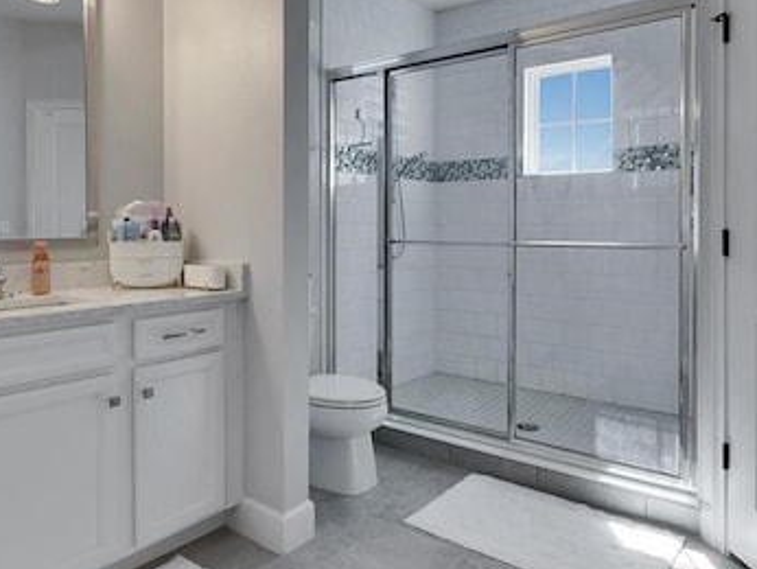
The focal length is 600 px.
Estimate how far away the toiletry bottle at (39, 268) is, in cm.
205.5
